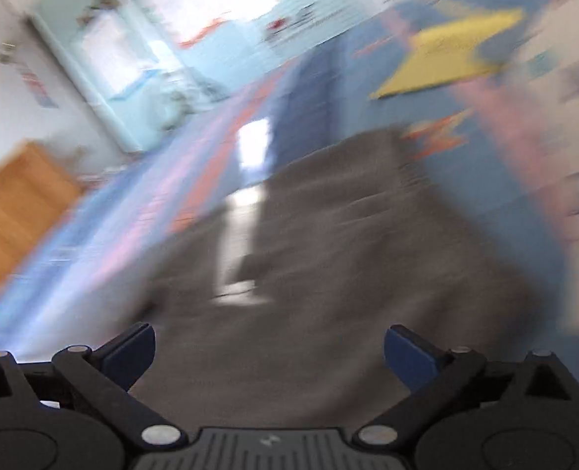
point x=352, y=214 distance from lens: 28 centimeters
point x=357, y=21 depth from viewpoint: 205 centimeters
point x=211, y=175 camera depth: 69 centimeters
